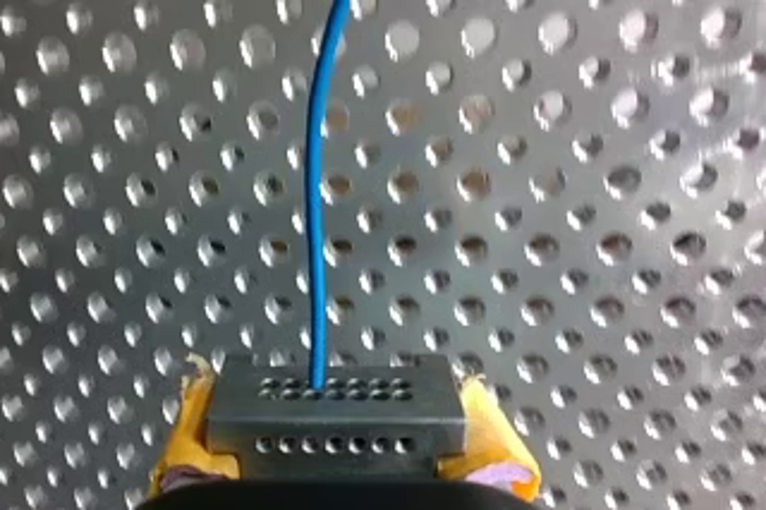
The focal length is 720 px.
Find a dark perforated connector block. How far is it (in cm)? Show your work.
Pixel: (367, 427)
Opposite edges: (209, 418), (462, 415)
Apparent size = √((462 − 209)² + (418 − 415)²) = 253 px
Actual size ≈ 4.0 cm
Depth = focal length × actual size / apparent size = 720 × 4.0 / 253 = 11.4 cm
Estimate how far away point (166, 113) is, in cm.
21.0
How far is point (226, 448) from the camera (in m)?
0.117
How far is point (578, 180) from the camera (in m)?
0.204
